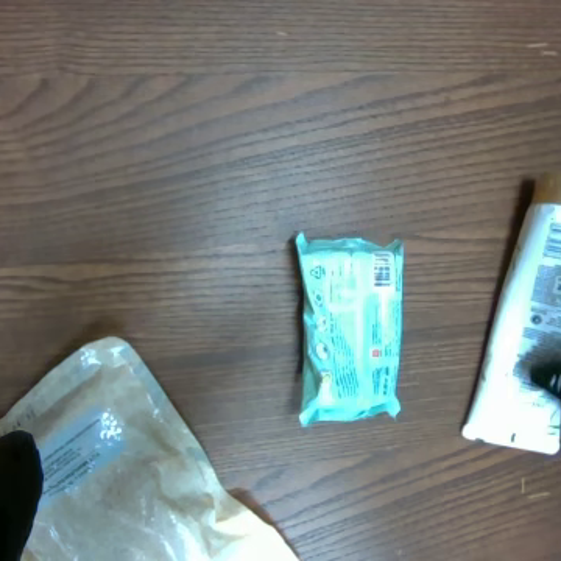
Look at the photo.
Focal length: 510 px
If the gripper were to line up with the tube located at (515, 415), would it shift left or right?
Right.
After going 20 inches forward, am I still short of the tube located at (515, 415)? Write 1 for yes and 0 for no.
0
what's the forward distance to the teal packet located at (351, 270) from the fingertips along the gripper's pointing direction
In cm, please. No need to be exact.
25 centimetres.
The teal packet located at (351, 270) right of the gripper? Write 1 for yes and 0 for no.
1
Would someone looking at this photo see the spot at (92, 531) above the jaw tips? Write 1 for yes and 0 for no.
0.
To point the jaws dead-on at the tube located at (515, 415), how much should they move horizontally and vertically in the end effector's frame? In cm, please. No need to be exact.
16 centimetres to the right; 19 centimetres down.
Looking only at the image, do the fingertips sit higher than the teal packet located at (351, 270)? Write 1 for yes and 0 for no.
0.
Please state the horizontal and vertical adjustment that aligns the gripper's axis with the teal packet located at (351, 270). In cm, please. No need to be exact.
4 centimetres to the right; 7 centimetres down.
